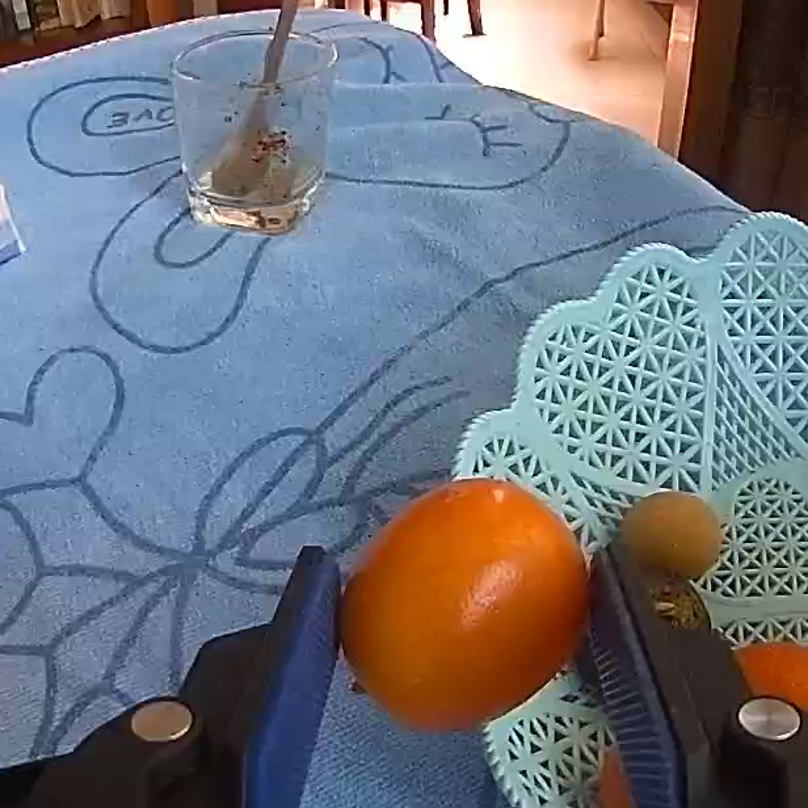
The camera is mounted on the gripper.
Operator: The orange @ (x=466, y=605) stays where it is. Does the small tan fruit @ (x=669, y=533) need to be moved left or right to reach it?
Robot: left
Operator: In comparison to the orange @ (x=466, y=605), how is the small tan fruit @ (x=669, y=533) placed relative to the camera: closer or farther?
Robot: farther
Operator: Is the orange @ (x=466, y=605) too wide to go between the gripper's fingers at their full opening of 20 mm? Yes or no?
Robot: yes
